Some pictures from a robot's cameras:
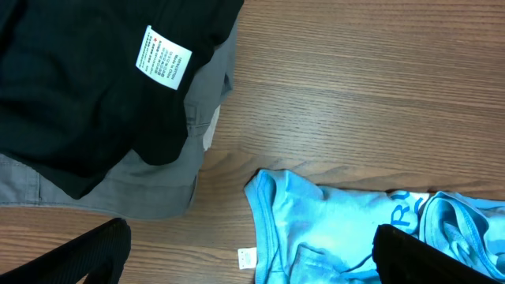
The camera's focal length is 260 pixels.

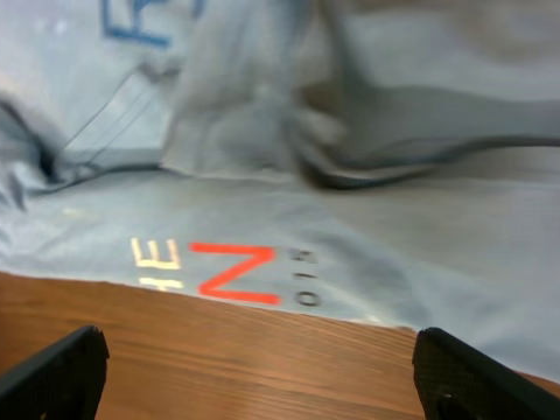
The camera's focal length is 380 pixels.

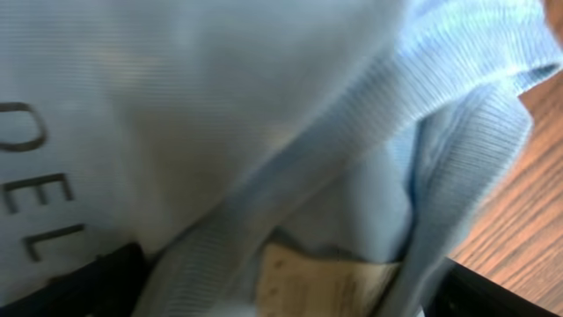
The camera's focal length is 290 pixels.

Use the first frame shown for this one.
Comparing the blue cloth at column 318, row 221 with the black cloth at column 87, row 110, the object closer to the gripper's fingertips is the black cloth.
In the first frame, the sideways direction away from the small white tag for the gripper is right.
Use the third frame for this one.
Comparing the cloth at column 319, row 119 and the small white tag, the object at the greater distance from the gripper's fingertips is the cloth.
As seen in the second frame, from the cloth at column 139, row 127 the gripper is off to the right.
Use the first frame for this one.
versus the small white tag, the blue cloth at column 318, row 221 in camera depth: farther
